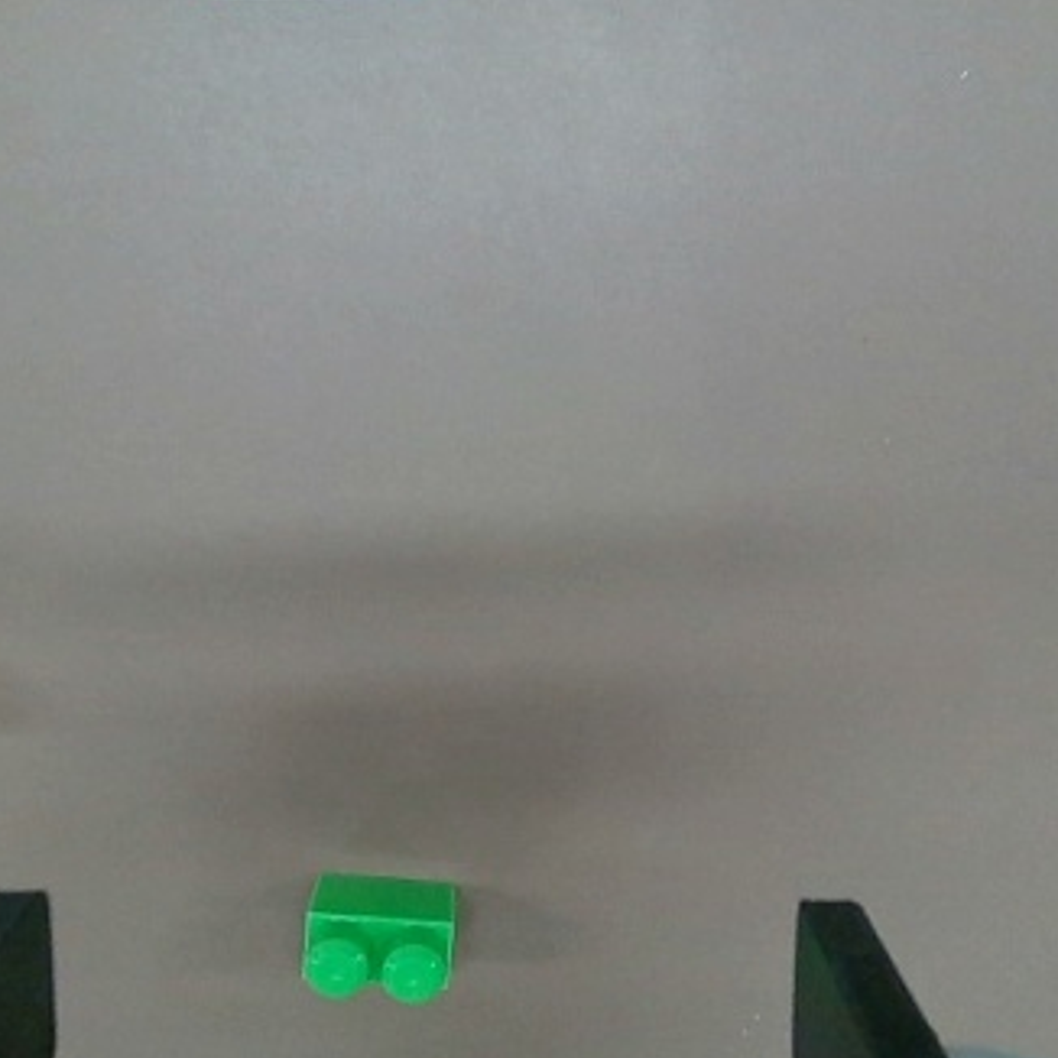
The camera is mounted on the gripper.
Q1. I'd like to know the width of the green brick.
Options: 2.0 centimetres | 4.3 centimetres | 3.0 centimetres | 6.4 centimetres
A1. 6.4 centimetres

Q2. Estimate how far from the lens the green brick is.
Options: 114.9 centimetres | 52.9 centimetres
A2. 52.9 centimetres

